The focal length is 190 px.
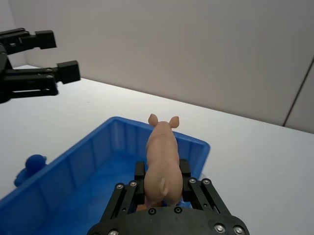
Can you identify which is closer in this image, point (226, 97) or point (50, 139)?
point (50, 139)

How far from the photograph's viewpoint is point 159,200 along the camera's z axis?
5.34 inches

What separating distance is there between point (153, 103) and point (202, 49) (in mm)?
195

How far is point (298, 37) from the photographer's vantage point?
1.301ft

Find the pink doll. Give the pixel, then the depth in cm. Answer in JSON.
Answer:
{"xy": [161, 147], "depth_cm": 15.6}

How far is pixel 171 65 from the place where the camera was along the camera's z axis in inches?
21.57

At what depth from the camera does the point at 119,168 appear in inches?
13.21

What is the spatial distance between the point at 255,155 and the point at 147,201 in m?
0.320

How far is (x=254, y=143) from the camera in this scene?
1.369 ft

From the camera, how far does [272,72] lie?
445 millimetres

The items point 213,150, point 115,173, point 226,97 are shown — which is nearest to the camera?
point 115,173

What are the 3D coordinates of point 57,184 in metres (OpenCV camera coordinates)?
(-0.132, 0.089, 0.256)

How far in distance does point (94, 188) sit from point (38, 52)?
2.295 ft

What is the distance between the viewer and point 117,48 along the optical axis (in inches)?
23.62

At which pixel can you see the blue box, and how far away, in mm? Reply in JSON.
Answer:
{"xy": [74, 162], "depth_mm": 275}

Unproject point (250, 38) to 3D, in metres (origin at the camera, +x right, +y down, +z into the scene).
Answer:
(0.214, -0.180, 0.435)

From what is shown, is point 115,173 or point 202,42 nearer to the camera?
point 115,173

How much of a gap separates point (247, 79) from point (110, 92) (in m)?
0.393

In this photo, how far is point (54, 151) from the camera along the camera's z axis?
1.234 ft
